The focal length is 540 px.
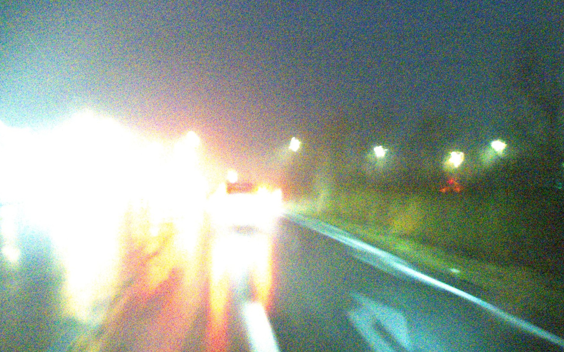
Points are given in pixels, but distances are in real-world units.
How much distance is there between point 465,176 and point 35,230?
2434 cm

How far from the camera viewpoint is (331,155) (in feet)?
101

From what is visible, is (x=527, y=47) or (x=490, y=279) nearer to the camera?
(x=490, y=279)

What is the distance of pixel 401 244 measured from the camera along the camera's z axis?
518 inches

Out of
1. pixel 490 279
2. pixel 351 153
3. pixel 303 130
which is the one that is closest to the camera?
pixel 490 279

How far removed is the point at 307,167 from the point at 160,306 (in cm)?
3443

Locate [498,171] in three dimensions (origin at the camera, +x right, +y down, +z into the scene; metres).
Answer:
(5.98, -0.11, 14.89)

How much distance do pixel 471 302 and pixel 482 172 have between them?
383 inches

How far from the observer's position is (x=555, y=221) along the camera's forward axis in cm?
1377

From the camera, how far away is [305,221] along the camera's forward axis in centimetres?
1967

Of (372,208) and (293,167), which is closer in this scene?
(372,208)

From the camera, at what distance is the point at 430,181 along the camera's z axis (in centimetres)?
1990

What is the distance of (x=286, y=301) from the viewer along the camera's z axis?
265 inches

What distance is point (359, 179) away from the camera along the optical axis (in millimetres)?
27253

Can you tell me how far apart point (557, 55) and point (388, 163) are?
9.04 metres

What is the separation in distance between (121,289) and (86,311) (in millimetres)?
1288

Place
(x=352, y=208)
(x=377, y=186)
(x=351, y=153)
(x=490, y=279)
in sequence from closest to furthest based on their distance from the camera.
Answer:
1. (x=490, y=279)
2. (x=377, y=186)
3. (x=352, y=208)
4. (x=351, y=153)

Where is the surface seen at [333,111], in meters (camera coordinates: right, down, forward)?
(3.06, -3.67, 31.81)

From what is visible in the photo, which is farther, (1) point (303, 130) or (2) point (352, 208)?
(1) point (303, 130)

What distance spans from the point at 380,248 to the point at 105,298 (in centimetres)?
665

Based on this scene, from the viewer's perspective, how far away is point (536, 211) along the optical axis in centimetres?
1323

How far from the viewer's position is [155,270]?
9.06m

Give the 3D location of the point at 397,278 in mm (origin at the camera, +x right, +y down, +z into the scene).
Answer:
(1838, 1556, 8503)
